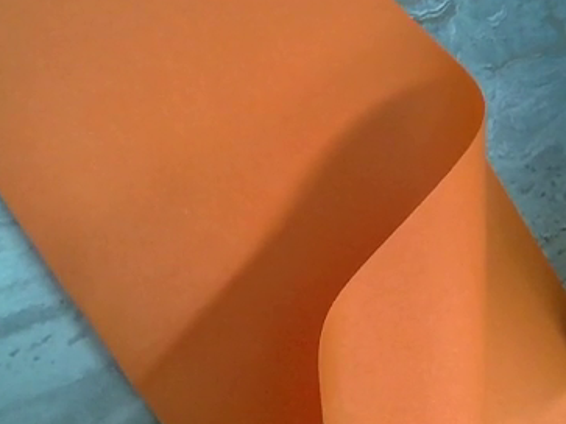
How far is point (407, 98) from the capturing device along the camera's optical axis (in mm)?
136

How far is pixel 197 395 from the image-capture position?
0.351ft

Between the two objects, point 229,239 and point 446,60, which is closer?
point 229,239

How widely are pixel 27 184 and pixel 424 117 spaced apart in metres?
0.08

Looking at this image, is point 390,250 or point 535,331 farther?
point 535,331

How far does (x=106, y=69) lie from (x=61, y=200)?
0.082 ft

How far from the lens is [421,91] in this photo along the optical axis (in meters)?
0.14

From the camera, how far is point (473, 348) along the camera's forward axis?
0.381 ft

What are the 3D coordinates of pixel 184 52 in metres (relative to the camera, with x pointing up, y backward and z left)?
(0.030, -0.119, 0.018)

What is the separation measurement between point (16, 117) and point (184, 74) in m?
0.03

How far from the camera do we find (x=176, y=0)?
12.1cm

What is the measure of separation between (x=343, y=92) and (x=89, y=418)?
0.08 metres

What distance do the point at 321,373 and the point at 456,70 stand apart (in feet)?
0.26

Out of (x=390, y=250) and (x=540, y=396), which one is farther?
(x=540, y=396)

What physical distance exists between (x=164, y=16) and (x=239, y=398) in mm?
72

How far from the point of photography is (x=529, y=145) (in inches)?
5.96

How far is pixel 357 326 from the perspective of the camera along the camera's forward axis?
10.8 cm

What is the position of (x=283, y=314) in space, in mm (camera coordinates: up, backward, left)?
(-19, -115, 0)

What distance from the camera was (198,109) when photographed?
0.12m

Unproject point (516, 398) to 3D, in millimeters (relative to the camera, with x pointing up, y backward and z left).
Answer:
(-42, -134, -53)

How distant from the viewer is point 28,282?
10.2 cm
